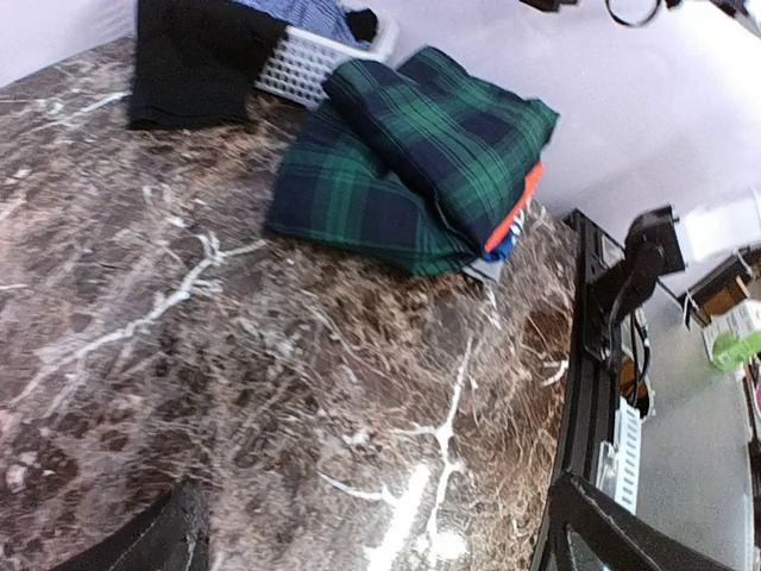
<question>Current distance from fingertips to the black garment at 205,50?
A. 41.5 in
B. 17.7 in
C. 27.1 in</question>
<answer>B</answer>
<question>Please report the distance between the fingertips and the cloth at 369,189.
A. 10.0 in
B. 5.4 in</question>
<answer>A</answer>
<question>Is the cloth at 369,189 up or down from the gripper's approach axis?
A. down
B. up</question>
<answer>B</answer>
